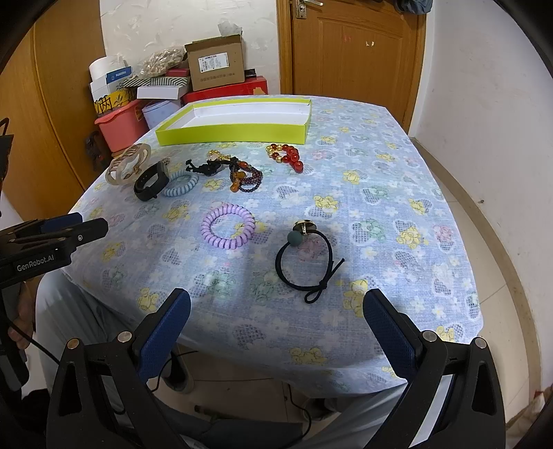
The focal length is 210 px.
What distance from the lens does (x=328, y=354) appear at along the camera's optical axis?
12.4 cm

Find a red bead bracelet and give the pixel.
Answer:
[289, 155]

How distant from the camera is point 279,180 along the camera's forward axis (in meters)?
0.246

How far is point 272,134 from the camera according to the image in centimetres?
29.7

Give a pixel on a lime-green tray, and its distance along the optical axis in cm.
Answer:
[232, 134], 30.9 cm

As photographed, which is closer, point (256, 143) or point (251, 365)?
point (251, 365)

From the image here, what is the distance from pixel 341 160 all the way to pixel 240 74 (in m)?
0.821

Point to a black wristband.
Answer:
[150, 180]

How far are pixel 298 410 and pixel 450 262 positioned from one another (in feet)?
1.854

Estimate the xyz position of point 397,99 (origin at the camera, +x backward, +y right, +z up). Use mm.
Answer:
(-997, 775, 841)

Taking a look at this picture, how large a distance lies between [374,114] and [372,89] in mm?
850

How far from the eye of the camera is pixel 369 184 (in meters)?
0.238

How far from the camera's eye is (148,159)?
0.990 feet

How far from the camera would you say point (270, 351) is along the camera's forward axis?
0.128 meters

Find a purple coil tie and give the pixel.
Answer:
(228,230)

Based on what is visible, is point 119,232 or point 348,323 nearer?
point 348,323

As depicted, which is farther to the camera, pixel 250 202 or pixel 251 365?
pixel 250 202

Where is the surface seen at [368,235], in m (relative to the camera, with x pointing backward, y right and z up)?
(-0.187, 0.087, -0.004)

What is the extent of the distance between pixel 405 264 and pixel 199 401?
0.665m

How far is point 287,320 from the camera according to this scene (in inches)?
5.57

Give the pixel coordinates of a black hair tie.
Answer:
(306, 263)

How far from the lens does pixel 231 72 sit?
2.435 ft
